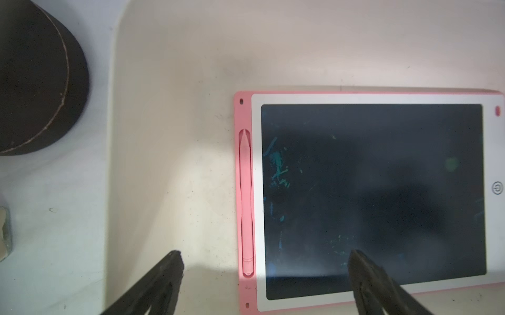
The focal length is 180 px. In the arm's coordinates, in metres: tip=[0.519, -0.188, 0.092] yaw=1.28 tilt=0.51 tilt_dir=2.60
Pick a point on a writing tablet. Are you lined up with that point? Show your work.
Writing tablet: pixel (371, 201)
Spot straight below the gripper: (250, 220)
Gap right in the picture ≈ 0.111 m
Gap up in the picture ≈ 0.013 m
Picture right, in the arm's axes = (cos(yaw), sin(yaw)) = (cos(1.28), sin(1.28)) = (0.287, 0.958)
Picture up, in the arm's axes = (-sin(yaw), cos(yaw)) = (-0.958, 0.287)
Move = gap right × picture right + gap up × picture up = 0.111 × (0.287, 0.958) + 0.013 × (-0.958, 0.287) = (0.019, 0.110) m
Goal = tip + move = (0.519, -0.188) + (0.019, 0.110) = (0.538, -0.078) m
Length of the move = √(0.019² + 0.110²) = 0.112 m
Lined up (within 0.02 m)? 0.112 ≥ 0.02, so no
